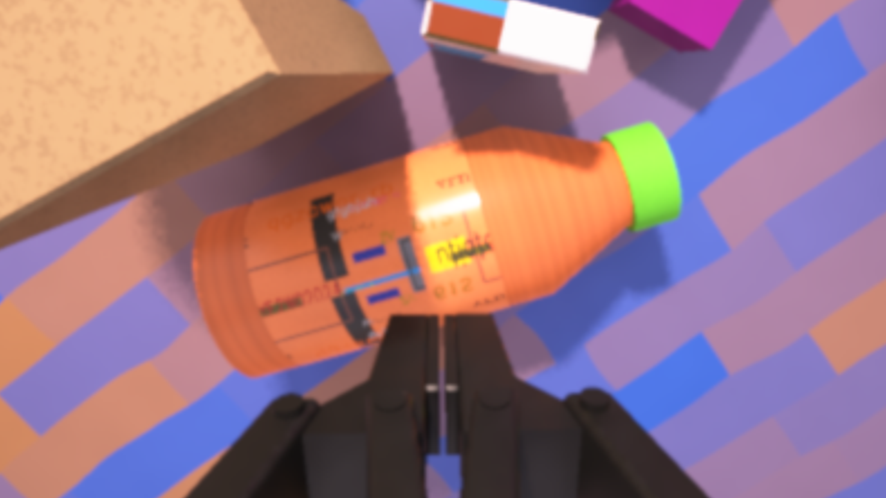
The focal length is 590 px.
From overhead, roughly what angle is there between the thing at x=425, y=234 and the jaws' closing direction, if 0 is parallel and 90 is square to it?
16 degrees

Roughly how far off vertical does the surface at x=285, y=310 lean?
88 degrees

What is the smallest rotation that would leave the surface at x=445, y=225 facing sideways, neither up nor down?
70 degrees

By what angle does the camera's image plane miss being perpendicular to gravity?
17 degrees

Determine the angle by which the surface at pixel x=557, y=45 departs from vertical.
90 degrees

